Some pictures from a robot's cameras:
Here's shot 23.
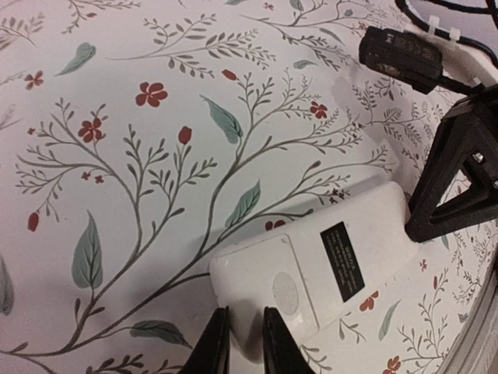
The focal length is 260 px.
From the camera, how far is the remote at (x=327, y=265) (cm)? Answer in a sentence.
From the viewpoint of this photo, the remote at (x=327, y=265) is 11.5 cm away.
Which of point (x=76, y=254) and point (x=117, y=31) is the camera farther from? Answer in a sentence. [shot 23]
In terms of distance to the camera, between point (x=76, y=254) and point (x=117, y=31) the larger belongs to point (x=117, y=31).
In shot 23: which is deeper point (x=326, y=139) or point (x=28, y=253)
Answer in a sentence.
Looking at point (x=326, y=139) and point (x=28, y=253), the one further back is point (x=326, y=139).
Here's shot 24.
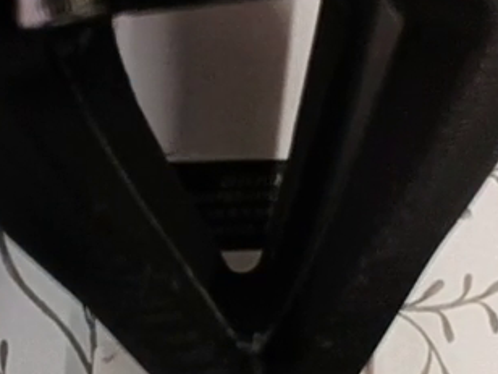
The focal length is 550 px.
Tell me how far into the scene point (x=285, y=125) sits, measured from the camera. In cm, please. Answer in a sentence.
Point (x=285, y=125) is at a depth of 10.7 cm.
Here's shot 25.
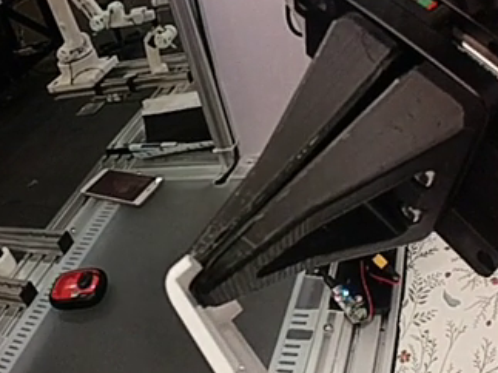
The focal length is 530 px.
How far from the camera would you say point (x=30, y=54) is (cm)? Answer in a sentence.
Seen from the camera, point (x=30, y=54) lies at a depth of 390.7 cm.
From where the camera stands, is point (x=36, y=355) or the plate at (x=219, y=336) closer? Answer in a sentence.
When point (x=36, y=355) and the plate at (x=219, y=336) are compared by distance to the camera, the closer is the plate at (x=219, y=336).
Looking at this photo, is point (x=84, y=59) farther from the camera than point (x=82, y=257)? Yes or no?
yes
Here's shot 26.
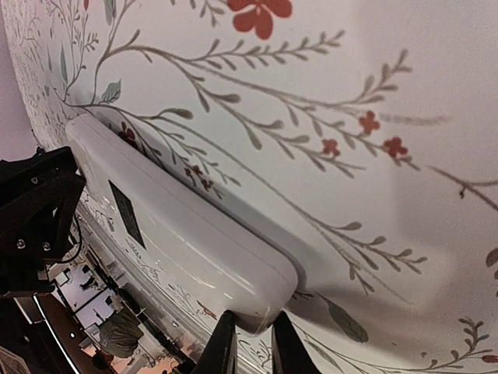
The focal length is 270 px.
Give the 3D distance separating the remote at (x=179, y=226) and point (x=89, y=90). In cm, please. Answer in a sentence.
Point (x=89, y=90) lies at a distance from the remote at (x=179, y=226) of about 9.7 cm.
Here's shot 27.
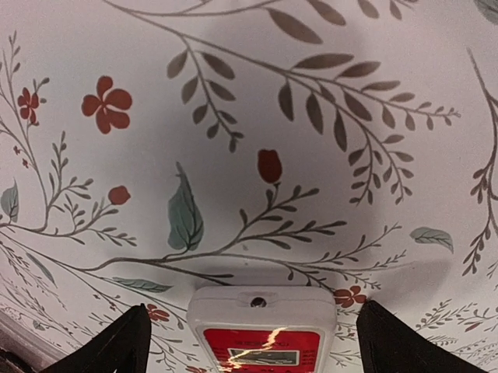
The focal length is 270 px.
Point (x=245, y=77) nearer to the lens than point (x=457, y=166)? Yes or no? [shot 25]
no
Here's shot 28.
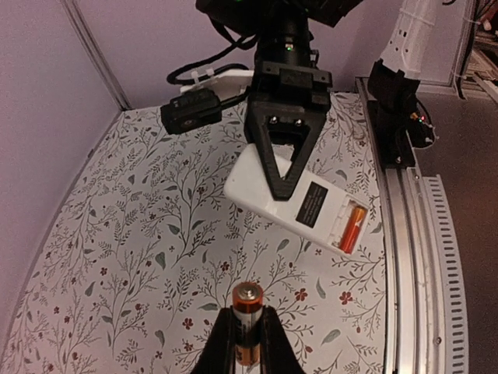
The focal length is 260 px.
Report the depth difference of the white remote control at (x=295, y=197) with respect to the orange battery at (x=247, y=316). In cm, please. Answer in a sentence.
The difference in camera distance, the white remote control at (x=295, y=197) minus the orange battery at (x=247, y=316), is 13.5 cm.
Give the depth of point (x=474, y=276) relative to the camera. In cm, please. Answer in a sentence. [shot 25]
The range from the camera to point (x=474, y=276) is 57.1 cm.
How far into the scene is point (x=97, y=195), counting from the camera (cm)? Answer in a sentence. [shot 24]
The distance between the lens and point (x=97, y=195) is 4.5 cm.
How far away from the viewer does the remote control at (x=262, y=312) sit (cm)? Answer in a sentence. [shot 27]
From where the picture was taken, the remote control at (x=262, y=312) is about 8.1 cm away.
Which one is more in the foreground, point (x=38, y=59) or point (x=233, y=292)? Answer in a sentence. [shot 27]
Of the two, point (x=38, y=59) and point (x=233, y=292), the one nearest the camera is point (x=38, y=59).
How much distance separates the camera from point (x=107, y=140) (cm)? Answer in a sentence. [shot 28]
The picture puts point (x=107, y=140) at a depth of 69.2 cm.
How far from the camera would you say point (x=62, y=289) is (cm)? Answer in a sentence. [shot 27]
Point (x=62, y=289) is at a depth of 11.9 cm.
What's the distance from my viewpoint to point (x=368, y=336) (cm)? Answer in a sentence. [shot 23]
The z-distance from the camera to point (x=368, y=336) is 13.3 cm.
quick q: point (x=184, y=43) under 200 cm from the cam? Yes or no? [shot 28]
yes
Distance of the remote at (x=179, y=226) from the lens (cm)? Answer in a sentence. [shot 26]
The remote at (x=179, y=226) has a depth from the camera of 7.9 cm.
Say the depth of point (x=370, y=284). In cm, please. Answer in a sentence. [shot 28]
The distance from the camera to point (x=370, y=284) is 32.6 cm.
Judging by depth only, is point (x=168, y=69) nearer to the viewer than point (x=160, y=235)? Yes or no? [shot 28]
no
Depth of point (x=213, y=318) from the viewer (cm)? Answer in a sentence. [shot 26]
The depth of point (x=213, y=318) is 17.8 cm.
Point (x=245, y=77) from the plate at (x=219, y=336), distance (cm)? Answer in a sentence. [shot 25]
The real-world distance between point (x=245, y=77) and the plate at (x=219, y=336) is approximately 69.1 cm.
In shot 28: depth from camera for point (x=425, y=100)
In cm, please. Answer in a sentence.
Point (x=425, y=100) has a depth from the camera of 52.6 cm.
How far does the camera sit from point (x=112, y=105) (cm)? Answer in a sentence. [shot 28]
The range from the camera to point (x=112, y=105) is 78.0 cm.
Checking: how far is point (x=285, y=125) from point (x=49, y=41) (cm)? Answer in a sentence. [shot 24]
distance from point (x=285, y=125) to point (x=49, y=41) is roughly 7.1 cm
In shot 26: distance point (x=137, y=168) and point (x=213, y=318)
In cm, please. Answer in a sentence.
The Euclidean distance from point (x=137, y=168) to point (x=213, y=318) measures 13.4 cm.
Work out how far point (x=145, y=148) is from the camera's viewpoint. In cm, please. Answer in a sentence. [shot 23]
Seen from the camera, point (x=145, y=148) lies at a depth of 11.7 cm.
